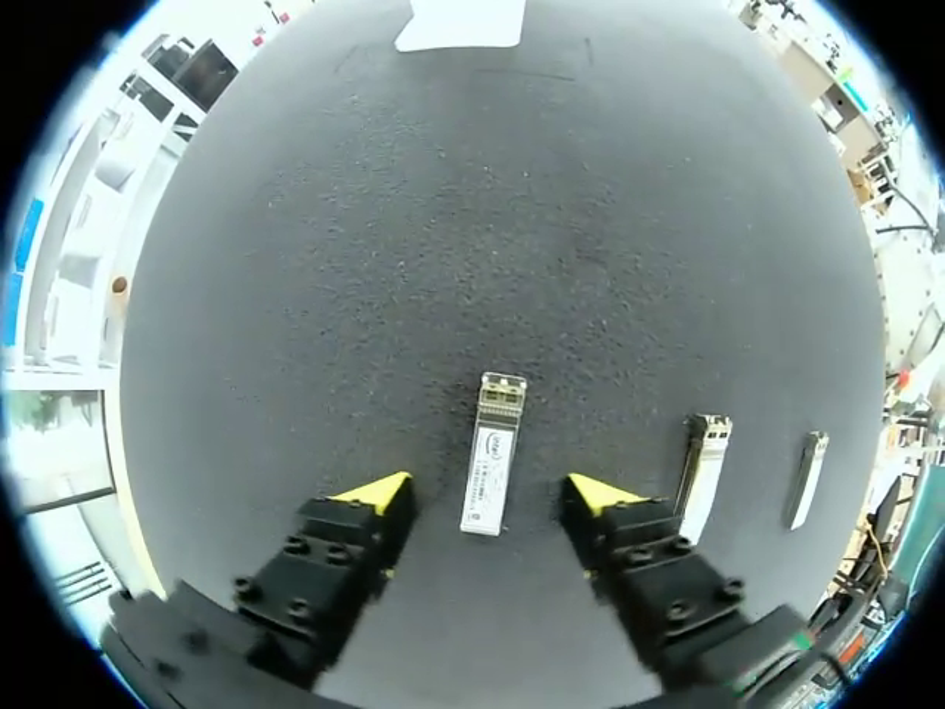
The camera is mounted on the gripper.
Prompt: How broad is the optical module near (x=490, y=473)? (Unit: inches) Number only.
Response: 0.5

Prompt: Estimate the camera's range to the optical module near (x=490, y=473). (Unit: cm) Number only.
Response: 9.7

